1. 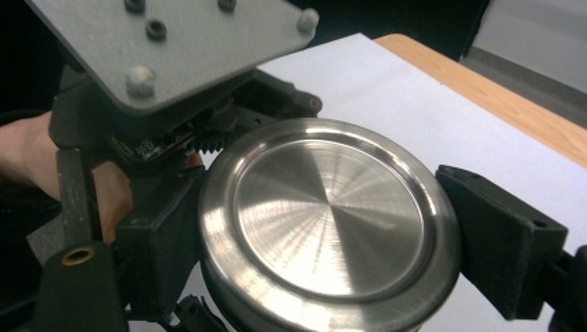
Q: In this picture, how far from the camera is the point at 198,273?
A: 10.3 inches
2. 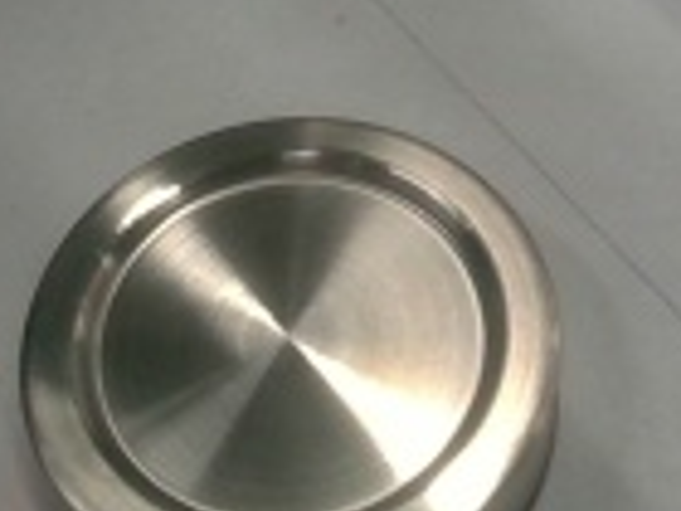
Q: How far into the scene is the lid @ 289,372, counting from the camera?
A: 5.4 inches
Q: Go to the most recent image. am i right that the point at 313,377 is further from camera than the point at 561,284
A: no
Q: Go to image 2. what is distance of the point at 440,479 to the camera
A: 5.0 inches
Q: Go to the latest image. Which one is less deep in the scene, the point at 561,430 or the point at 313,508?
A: the point at 313,508
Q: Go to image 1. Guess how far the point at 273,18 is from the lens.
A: 3.3 inches
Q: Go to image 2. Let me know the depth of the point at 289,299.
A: 5.7 inches
